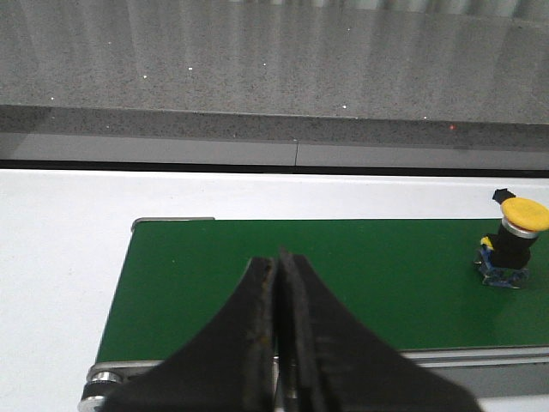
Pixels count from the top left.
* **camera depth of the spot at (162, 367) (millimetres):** 62
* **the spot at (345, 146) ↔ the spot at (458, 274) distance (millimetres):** 269
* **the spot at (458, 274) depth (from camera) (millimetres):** 376
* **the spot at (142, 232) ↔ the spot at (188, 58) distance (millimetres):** 408
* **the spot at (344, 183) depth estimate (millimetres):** 605
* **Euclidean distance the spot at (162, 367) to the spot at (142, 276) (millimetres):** 313
